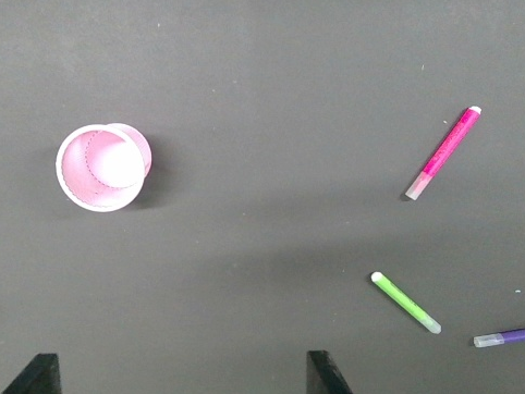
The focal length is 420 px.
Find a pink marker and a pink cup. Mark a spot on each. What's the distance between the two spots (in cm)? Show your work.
Pink marker: pixel (467, 120), depth ≈ 51.4 cm
Pink cup: pixel (102, 161), depth ≈ 52.0 cm
Offset in the image plane ≈ 45.1 cm
Depth offset = 52.0 − 51.4 = 0.6 cm
Distance = √(offset in the image plane² + depth offset²) = √(45.1² + 0.6²) = 45.1 cm
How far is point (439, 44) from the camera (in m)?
0.498
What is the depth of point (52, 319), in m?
0.585
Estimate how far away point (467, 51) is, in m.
0.501
